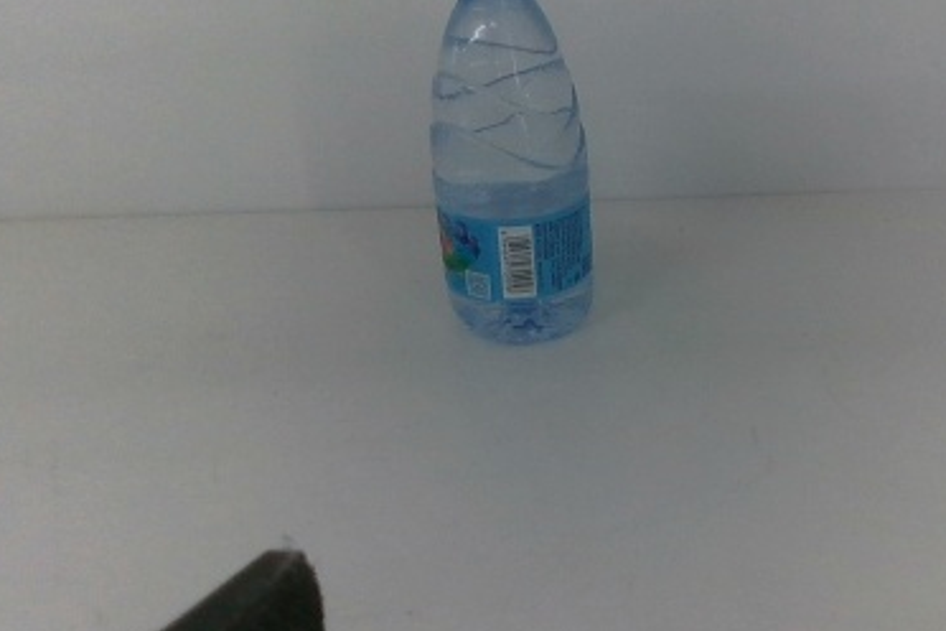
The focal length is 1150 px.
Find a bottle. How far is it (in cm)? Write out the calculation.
Pixel: (504, 131)
Edges: (431, 143), (583, 132)
Apparent span = sqrt((583 - 431)**2 + (143 - 132)**2) = 152 px
Actual span ~ 6.4 cm
Depth = focal length * actual span / apparent span = 1150 * 6.4 / 152 = 48.4 cm
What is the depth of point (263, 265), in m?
0.585
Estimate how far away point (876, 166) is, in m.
0.634
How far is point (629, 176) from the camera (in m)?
0.634
